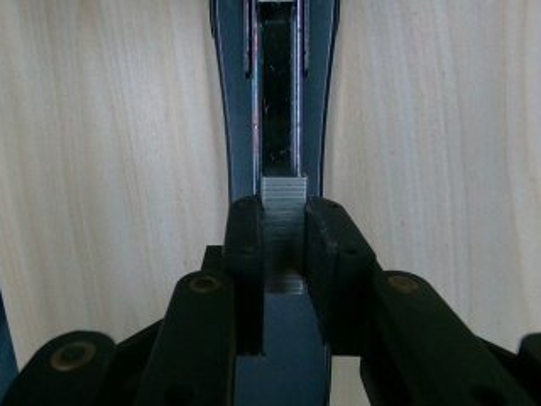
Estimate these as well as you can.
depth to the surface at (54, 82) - 16 cm.
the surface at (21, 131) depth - 16 cm.
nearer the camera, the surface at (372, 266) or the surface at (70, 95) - The surface at (372, 266).
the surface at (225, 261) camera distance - 7 cm.
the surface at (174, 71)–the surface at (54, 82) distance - 6 cm.
